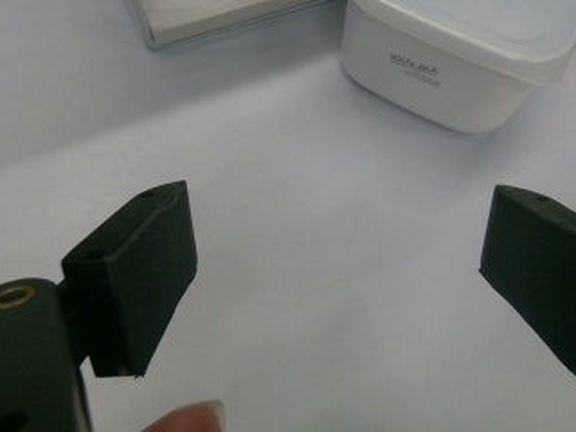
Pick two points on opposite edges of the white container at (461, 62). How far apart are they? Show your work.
Physical size ~ 11.1 cm
Opposite edges: (342, 66), (566, 66)
Size in the image = 566 - 342 = 224 px
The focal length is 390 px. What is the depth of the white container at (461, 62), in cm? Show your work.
Depth = focal length * physical size / size in the image = 390 * 11.1 / 224 = 19.3 cm
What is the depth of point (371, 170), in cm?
21.2
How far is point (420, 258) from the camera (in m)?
0.19
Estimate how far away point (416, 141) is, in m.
0.22
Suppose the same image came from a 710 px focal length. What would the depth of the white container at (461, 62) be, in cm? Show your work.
Depth = focal length * physical size / size in the image = 710 * 11.1 / 224 = 35.2 cm
